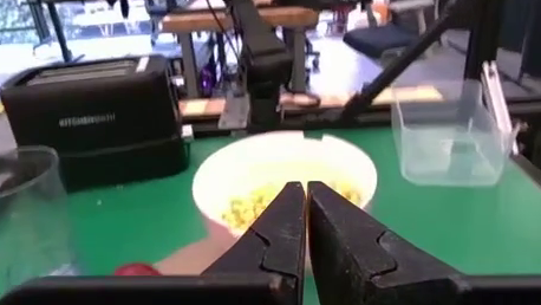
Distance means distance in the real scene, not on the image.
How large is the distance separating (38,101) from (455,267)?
1.744ft

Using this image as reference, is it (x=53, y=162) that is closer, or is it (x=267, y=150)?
(x=53, y=162)

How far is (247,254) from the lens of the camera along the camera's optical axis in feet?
0.22

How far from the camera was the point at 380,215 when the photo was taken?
1.525 ft

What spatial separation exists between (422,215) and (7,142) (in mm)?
3041

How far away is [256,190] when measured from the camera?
17.54 inches

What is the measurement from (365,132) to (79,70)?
46.0cm

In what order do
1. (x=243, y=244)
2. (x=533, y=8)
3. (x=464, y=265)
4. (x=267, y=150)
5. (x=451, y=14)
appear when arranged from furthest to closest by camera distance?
(x=533, y=8), (x=451, y=14), (x=267, y=150), (x=464, y=265), (x=243, y=244)

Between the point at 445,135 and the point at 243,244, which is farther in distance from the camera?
the point at 445,135

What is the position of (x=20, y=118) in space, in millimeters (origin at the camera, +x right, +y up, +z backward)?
(-331, 45, -500)

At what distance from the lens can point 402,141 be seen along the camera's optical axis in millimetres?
496

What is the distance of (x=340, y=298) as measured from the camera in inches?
2.96

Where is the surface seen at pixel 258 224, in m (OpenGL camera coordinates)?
(-0.003, -0.014, -0.078)

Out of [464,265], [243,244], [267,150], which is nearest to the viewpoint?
[243,244]

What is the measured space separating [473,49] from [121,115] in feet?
1.83

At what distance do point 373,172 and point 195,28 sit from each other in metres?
1.64

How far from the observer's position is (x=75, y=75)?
0.53 metres

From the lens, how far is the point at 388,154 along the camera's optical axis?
58.9 centimetres

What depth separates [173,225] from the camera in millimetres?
476

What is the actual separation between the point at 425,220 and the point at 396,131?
6.02 inches

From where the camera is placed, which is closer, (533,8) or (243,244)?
(243,244)

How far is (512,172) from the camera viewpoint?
52.7cm

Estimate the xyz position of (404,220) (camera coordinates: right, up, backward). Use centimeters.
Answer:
(15.8, -8.0, -45.4)
